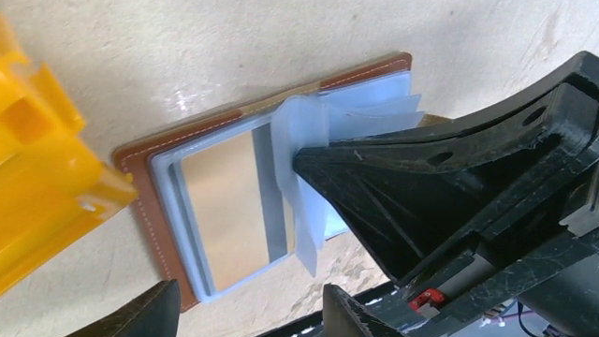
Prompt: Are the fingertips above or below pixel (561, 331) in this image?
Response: above

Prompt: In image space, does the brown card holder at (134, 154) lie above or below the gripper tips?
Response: above

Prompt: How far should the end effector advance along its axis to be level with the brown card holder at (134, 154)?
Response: around 5.0 centimeters

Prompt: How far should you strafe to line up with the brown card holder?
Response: 4.8 centimeters to the left

